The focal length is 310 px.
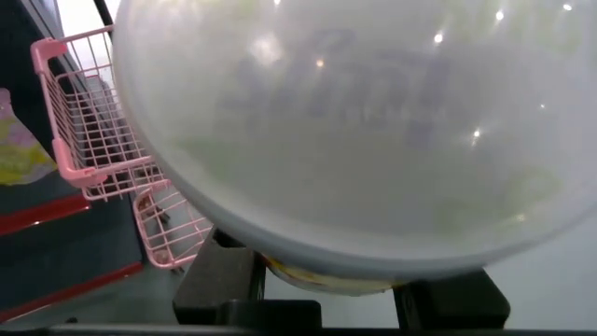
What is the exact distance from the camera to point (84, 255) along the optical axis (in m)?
0.933

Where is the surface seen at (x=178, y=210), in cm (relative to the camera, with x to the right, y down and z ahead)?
(-41.7, 14.3, 107.6)

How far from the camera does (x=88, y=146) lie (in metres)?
0.576

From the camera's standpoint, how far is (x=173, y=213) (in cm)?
106.6

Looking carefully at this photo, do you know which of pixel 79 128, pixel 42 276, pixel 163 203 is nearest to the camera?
pixel 79 128

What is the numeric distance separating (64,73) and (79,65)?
0.185 ft

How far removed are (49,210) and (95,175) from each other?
0.954 feet

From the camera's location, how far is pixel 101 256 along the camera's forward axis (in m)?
0.941

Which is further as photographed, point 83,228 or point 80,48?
point 83,228

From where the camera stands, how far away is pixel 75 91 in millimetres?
619

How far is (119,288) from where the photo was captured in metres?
1.012

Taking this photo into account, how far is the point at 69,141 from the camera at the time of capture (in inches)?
19.65

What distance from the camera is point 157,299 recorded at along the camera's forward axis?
1023 millimetres

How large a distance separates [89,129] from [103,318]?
0.700 meters

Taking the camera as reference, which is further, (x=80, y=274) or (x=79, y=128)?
(x=80, y=274)

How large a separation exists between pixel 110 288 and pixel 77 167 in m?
0.711

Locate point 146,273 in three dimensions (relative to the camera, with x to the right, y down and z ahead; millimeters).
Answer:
(-514, 356, 1043)
